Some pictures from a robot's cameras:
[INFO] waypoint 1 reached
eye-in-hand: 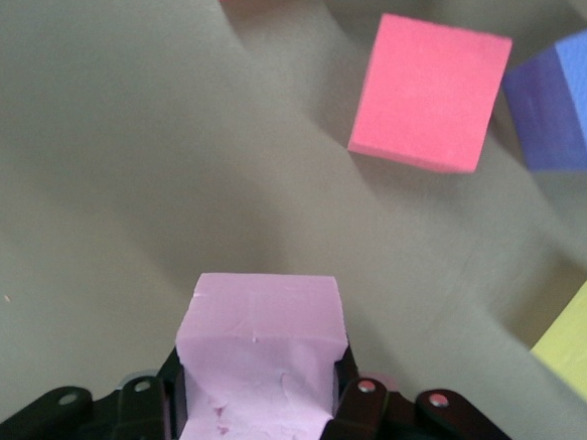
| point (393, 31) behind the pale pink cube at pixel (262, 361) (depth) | 5.3 cm |
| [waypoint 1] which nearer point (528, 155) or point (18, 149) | point (528, 155) |
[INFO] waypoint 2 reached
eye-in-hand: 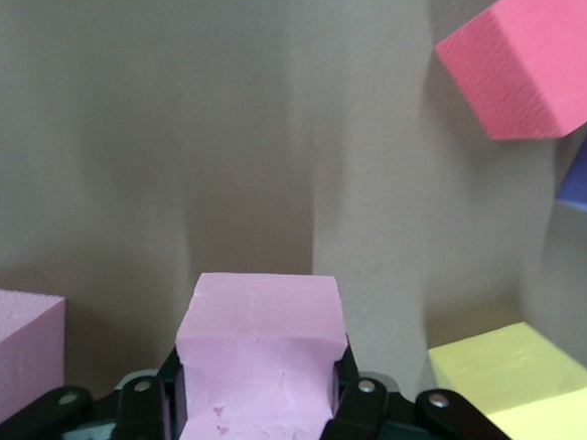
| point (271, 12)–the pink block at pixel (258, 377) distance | 17.8 cm |
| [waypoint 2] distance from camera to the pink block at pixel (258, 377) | 13.1 cm |
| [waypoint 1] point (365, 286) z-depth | 25.7 cm |
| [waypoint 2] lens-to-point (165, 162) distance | 21.8 cm |
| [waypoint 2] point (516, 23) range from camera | 15.1 cm |
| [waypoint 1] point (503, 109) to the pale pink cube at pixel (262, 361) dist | 20.9 cm |
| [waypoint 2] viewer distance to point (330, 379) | 13.3 cm |
